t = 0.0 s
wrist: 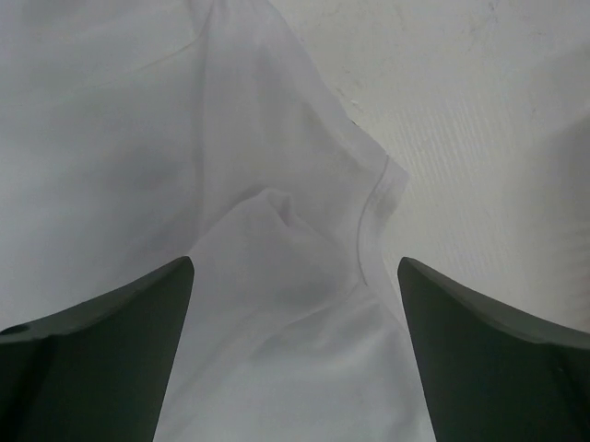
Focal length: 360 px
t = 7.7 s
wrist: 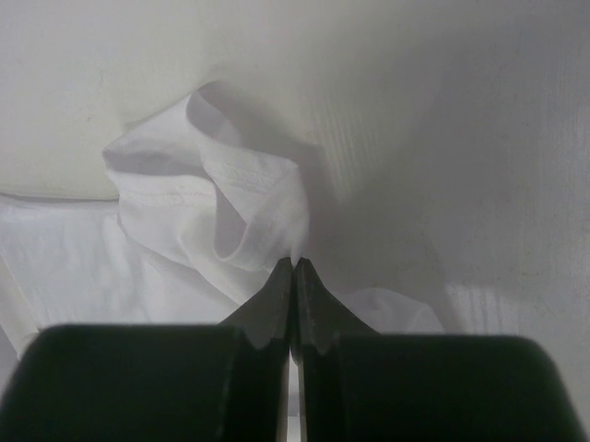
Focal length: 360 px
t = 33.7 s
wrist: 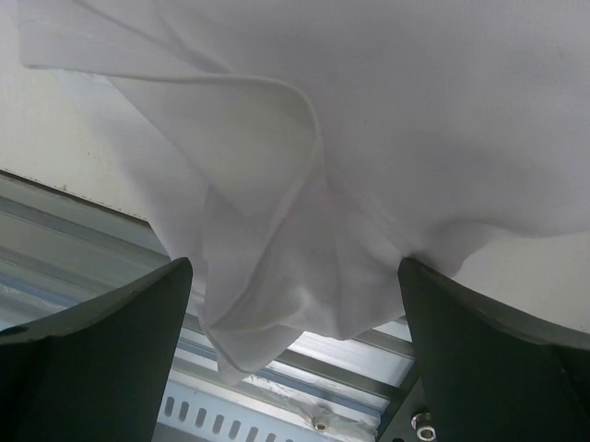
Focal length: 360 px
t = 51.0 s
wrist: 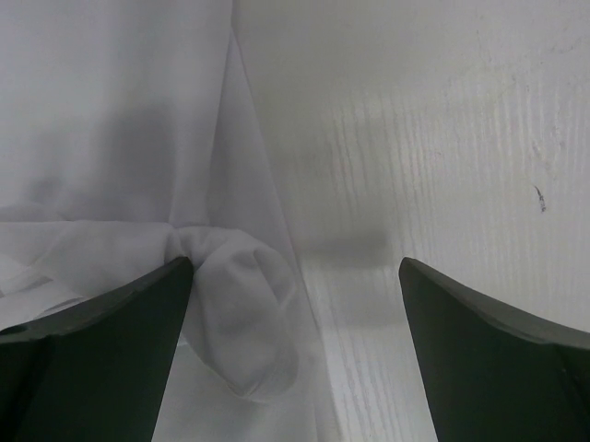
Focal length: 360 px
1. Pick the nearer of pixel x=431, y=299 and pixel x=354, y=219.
Pixel x=431, y=299 is nearer the lens.
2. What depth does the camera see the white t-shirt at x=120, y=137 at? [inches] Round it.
Estimated at 6 inches.
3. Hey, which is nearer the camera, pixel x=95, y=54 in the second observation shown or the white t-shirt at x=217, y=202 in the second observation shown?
Looks like the white t-shirt at x=217, y=202 in the second observation shown.
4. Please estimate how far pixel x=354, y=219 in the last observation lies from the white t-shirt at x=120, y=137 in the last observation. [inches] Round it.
The distance is about 4 inches.
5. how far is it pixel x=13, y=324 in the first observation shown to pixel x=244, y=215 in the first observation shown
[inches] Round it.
approx 5 inches
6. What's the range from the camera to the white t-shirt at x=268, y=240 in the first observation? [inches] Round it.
That's 8 inches.
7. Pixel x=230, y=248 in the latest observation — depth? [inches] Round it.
Its depth is about 6 inches.
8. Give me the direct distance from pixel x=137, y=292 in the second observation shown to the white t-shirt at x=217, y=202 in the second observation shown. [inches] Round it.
Best guess: 6 inches.
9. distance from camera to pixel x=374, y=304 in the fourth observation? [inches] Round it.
Looks like 7 inches.
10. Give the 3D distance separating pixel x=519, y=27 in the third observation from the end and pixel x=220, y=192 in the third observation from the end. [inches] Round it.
That's roughly 5 inches.
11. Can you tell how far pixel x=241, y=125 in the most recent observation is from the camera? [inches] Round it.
That's 6 inches.
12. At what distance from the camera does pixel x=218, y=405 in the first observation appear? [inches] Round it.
The depth is 8 inches.
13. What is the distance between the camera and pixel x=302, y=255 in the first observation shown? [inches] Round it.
It's 8 inches away.
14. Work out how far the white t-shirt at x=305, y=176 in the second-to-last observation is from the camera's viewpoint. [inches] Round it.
Roughly 6 inches.
